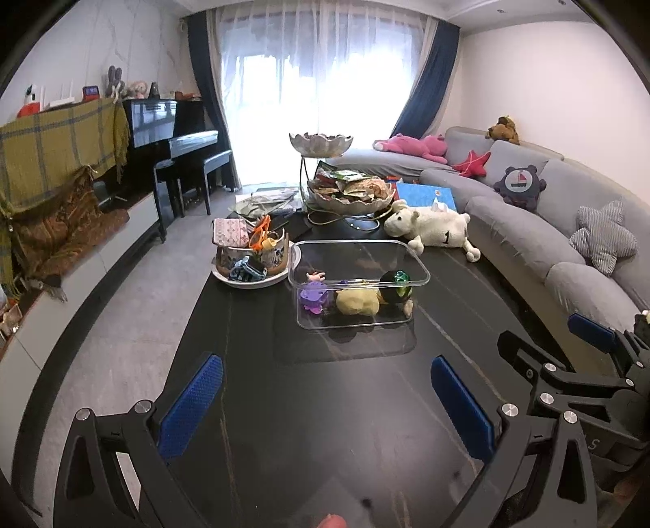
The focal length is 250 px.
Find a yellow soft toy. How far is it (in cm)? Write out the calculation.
Location: (358, 303)
Edge pixels: (335, 301), (381, 301)
Size in pixels = 381 − 335 = 46 px
True size ≈ 7.9 cm
Distance from the camera = focal length × true size ÷ size in pixels = 250 × 7.9 ÷ 46 = 42.9 cm
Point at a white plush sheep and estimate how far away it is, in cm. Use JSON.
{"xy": [431, 228], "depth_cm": 65.1}
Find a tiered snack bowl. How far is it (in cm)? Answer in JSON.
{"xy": [349, 195], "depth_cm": 67.1}
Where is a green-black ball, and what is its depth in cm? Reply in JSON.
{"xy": [396, 284], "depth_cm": 37.2}
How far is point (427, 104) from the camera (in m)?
2.116
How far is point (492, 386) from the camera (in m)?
0.315
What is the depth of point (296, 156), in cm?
251.8
